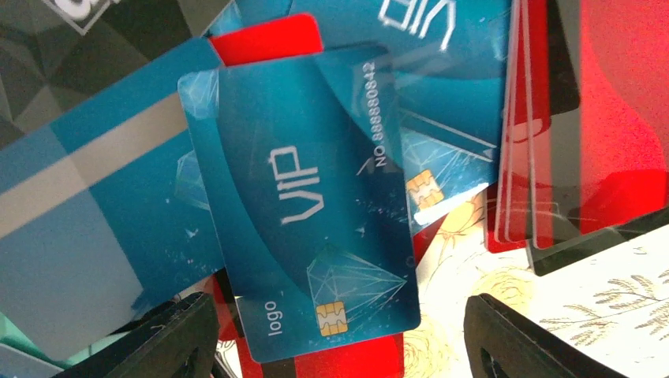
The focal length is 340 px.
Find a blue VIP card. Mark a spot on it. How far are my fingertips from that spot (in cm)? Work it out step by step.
Where the fingertips would meet: at (342, 311), depth ≈ 9.5 cm
Blue VIP card: at (293, 118), depth ≈ 8.9 cm
Ahead = object depth - fingertip depth = 8.9 - 9.5 = -0.6 cm
Right of the fingertips ≈ -1.3 cm
Down from the fingertips ≈ -5.2 cm
Distance = √(ahead² + right² + down²) = √((-0.6)² + (-1.3)² + (-5.2)²) = 5.4 cm
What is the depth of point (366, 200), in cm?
9.7
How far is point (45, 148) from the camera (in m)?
0.085
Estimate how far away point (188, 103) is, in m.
0.085
